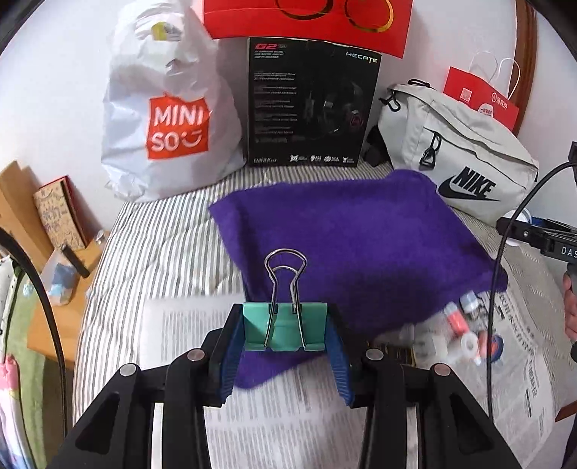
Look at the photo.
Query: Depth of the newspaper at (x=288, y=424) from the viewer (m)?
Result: 0.146m
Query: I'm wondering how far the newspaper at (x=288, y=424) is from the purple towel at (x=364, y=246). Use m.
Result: 0.221m
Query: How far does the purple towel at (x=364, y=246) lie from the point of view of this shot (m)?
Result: 0.286m
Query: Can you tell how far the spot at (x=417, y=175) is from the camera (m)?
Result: 0.358m
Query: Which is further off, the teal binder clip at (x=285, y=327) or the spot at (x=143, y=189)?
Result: The spot at (x=143, y=189)
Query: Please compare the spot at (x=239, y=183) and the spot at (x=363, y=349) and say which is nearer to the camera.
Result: The spot at (x=363, y=349)
